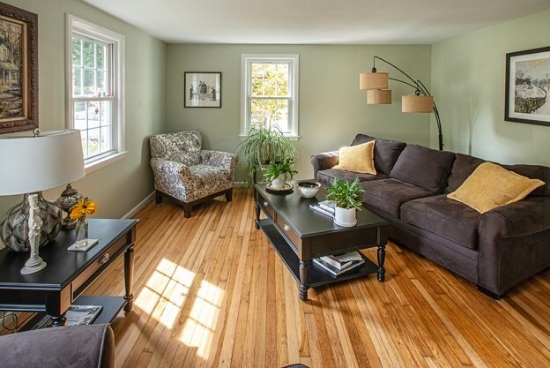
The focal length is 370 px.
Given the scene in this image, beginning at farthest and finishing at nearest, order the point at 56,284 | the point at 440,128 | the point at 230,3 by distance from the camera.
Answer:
the point at 440,128 → the point at 230,3 → the point at 56,284

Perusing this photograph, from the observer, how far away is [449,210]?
300cm

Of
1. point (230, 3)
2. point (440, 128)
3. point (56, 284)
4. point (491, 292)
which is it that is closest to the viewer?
point (56, 284)

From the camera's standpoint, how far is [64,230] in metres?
2.23

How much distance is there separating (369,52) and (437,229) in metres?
3.55

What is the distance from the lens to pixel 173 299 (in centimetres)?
261

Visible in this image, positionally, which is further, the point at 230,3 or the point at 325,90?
the point at 325,90

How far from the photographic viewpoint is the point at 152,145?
4.88 m

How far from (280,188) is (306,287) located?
1.29 m

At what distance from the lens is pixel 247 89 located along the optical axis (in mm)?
5758

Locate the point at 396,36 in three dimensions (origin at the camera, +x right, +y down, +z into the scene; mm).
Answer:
(1606, -1950, 4887)

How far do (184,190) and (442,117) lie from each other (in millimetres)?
3874

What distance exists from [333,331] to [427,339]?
54 centimetres

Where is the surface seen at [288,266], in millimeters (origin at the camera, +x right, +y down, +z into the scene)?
(107, 642, 2889)

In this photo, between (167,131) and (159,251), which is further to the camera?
(167,131)

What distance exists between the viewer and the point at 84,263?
181cm

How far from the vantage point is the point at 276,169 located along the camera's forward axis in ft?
12.0

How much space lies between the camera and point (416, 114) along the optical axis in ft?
19.1

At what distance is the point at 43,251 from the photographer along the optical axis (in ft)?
6.32

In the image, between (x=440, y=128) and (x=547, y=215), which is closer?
(x=547, y=215)

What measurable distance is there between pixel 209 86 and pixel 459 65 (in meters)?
3.59

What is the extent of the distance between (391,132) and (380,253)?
11.4ft

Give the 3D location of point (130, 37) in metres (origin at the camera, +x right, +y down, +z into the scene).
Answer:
(-1.68, -1.70, 4.29)
